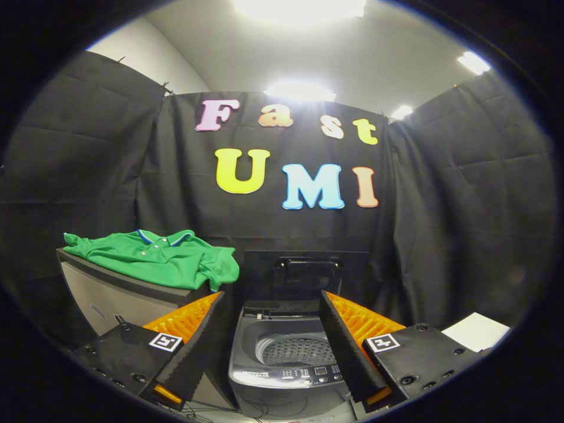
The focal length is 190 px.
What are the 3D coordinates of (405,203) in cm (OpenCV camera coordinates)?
(75.6, -6.4, 100.6)

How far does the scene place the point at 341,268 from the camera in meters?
0.498

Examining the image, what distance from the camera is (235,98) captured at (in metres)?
1.124

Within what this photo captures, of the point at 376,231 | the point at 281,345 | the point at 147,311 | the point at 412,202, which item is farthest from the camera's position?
the point at 376,231

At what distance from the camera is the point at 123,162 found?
777 mm

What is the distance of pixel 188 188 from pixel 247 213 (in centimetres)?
38.2

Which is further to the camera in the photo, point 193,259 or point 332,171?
point 332,171

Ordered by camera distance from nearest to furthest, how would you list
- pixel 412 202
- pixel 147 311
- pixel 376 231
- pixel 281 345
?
pixel 147 311, pixel 281 345, pixel 412 202, pixel 376 231

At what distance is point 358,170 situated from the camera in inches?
45.56

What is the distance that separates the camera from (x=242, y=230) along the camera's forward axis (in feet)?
3.416

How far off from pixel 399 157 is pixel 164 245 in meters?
1.420

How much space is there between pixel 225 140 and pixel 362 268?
42.81 inches

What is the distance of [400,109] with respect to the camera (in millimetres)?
2162

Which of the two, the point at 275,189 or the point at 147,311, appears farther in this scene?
the point at 275,189

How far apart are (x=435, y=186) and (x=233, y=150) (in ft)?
4.026

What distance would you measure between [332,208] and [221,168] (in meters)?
0.702

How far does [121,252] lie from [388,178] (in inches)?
55.74

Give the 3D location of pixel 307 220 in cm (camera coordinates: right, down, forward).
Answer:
(14.4, 5.8, 107.3)

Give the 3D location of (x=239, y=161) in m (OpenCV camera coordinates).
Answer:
(-0.249, -0.342, 1.098)

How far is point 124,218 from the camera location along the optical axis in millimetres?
814

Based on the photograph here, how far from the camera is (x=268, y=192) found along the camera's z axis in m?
1.087

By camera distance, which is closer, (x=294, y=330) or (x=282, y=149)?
(x=294, y=330)

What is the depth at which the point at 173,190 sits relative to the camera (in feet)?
3.205
